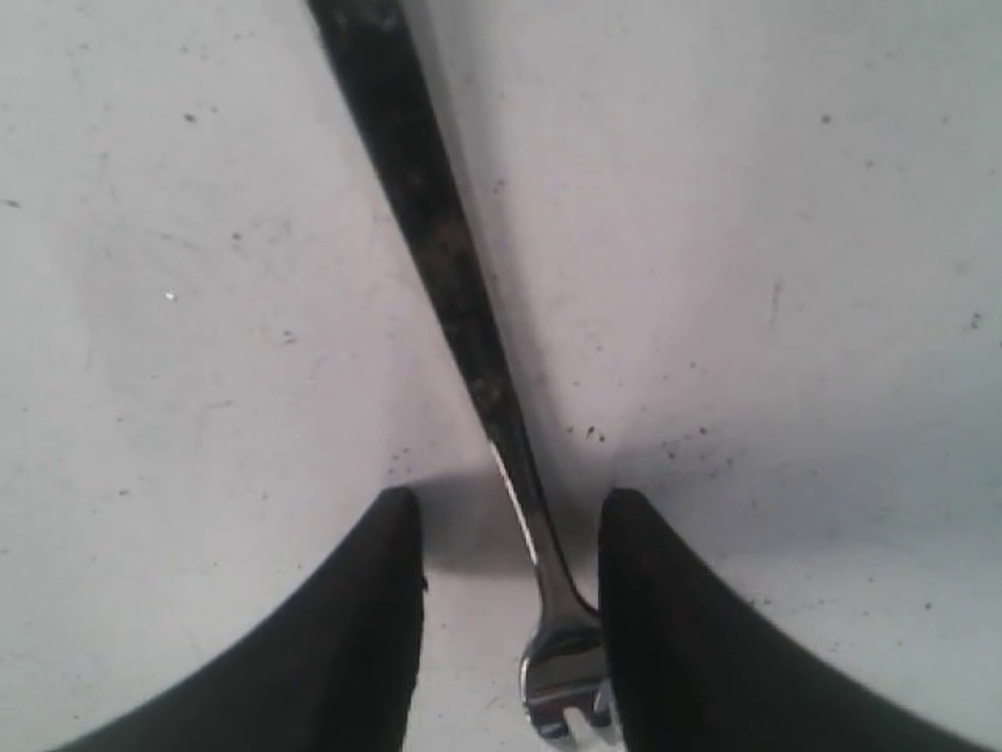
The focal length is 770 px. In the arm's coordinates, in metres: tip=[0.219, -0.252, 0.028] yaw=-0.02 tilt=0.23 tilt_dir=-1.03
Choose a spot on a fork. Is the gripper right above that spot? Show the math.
Fork: at (367, 35)
Where the gripper would land: (506, 529)
Gap right in the image ≈ -0.016 m
Gap up in the image ≈ 0.075 m
Image right, in the arm's axes = (cos(yaw), sin(yaw)) = (cos(-0.02), sin(-0.02)) = (1.000, -0.020)
Image up, in the arm's axes = (-sin(yaw), cos(yaw)) = (0.020, 1.000)
Move = gap right * image right + gap up * image up = -0.016 * (1.000, -0.020) + 0.075 * (0.020, 1.000) = (-0.015, 0.075) m
Goal = tip + move = (0.219, -0.252) + (-0.015, 0.075) = (0.204, -0.177) m
Length of the move = sqrt((-0.015)^2 + 0.075^2) = 0.076 m
Lined up (within 0.02 m)? 0.076 >= 0.02, so no
